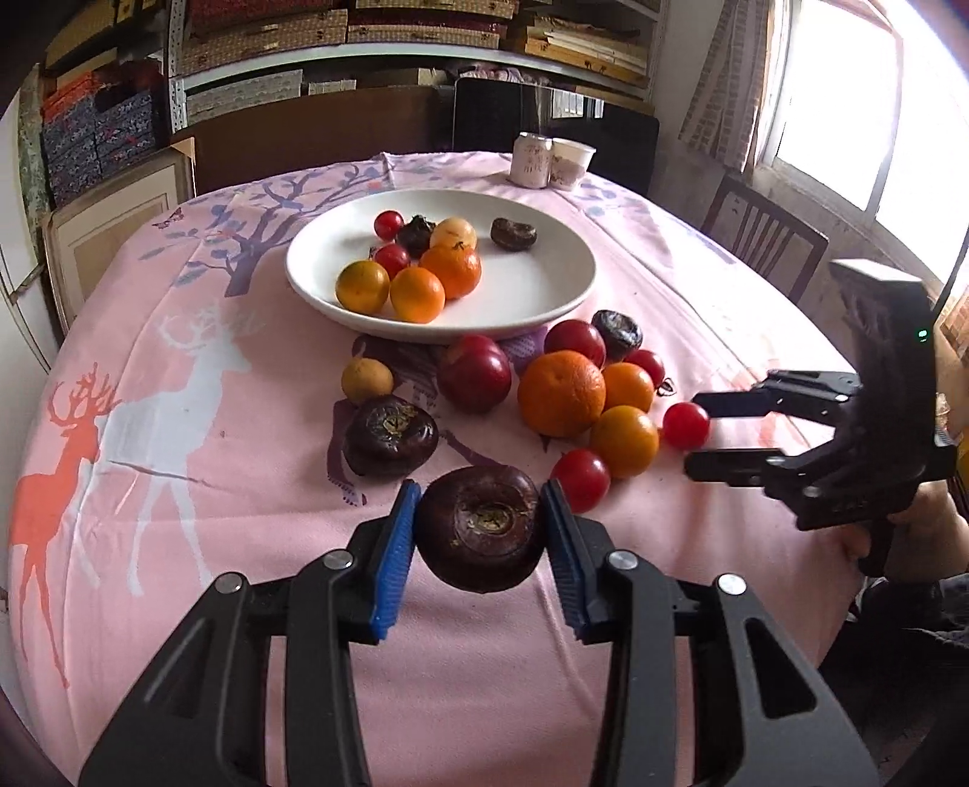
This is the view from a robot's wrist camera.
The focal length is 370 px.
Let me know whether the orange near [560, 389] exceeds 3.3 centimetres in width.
Yes
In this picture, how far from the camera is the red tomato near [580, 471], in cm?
~16.3 centimetres
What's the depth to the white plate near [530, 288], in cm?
~29.9 centimetres
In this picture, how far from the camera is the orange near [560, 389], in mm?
~181 millimetres
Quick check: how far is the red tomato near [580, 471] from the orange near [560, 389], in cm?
~4.2 centimetres
